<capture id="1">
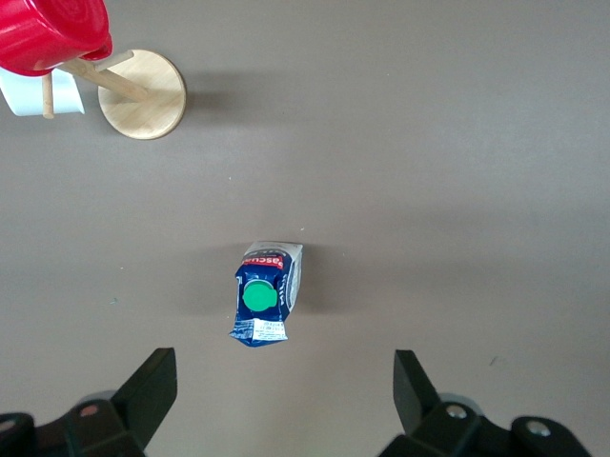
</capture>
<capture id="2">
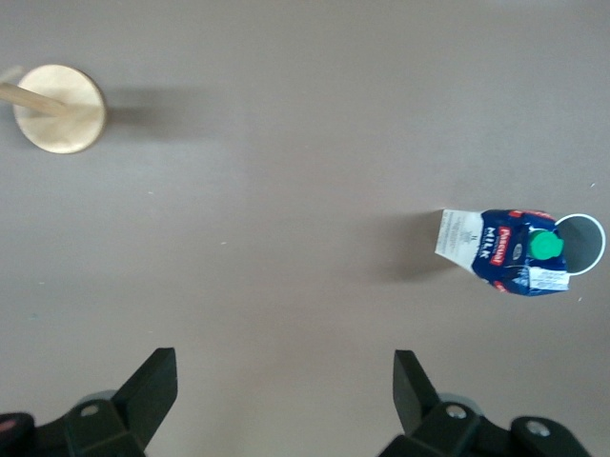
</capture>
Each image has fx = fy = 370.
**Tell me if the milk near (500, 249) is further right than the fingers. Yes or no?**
Yes

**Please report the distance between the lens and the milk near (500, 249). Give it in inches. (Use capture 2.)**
The camera is 16.7 in from the milk near (500, 249).

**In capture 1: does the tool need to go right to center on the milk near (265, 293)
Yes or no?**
No

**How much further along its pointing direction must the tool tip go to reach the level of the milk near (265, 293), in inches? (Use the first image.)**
The milk near (265, 293) is 8.7 in ahead.

